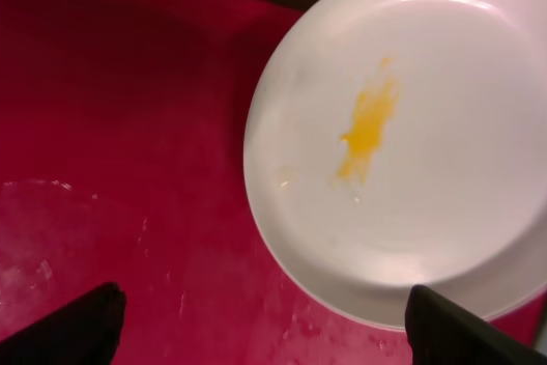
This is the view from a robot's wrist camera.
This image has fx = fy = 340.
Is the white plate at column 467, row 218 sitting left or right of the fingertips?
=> Right.
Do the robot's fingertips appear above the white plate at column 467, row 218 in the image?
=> No.
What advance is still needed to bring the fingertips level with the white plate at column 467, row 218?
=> 9.3 cm.
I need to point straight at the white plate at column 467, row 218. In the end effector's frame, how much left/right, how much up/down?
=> Right 11.6 cm and down 3.0 cm.
